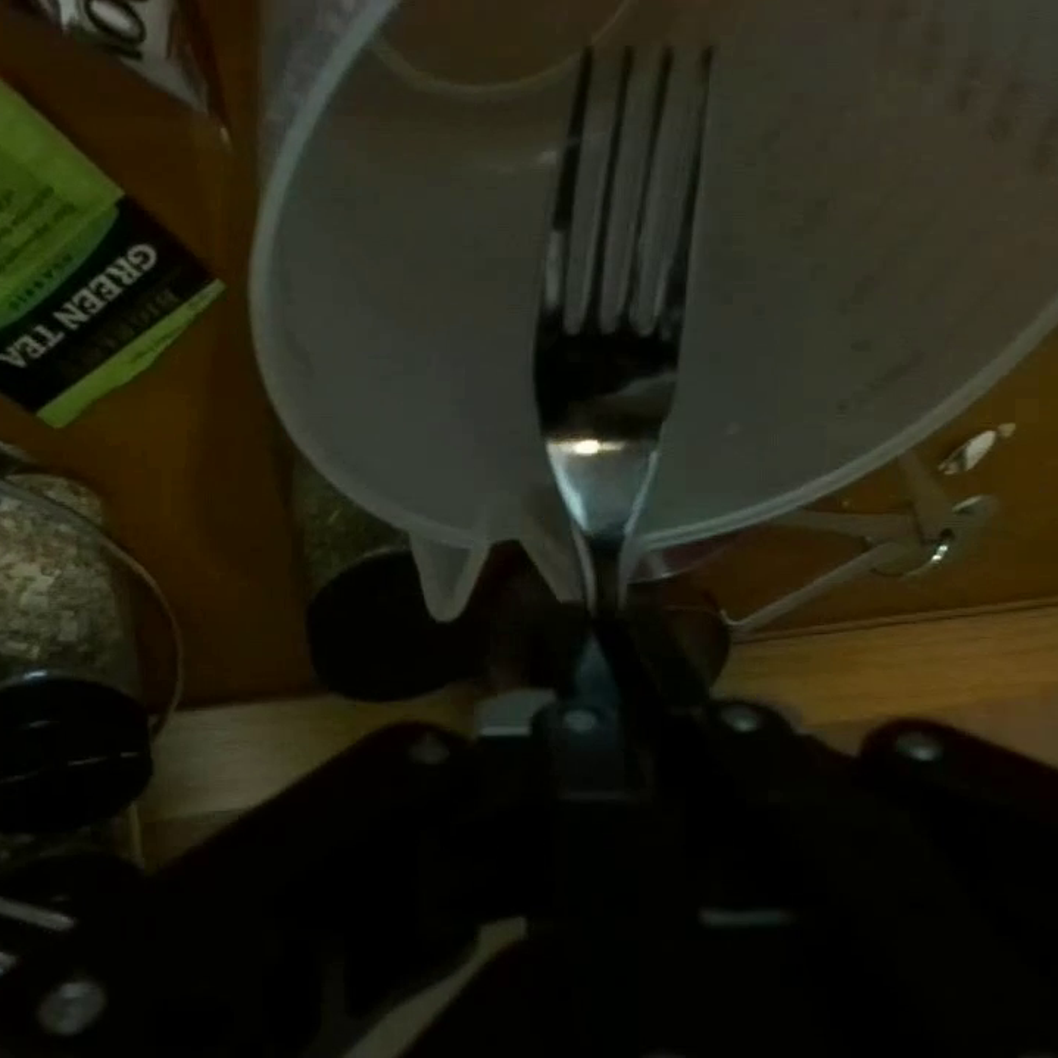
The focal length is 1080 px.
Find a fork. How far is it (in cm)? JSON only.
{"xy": [602, 364], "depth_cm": 16.2}
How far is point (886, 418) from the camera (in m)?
0.19
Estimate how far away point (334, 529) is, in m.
0.27
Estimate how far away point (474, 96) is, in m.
0.25
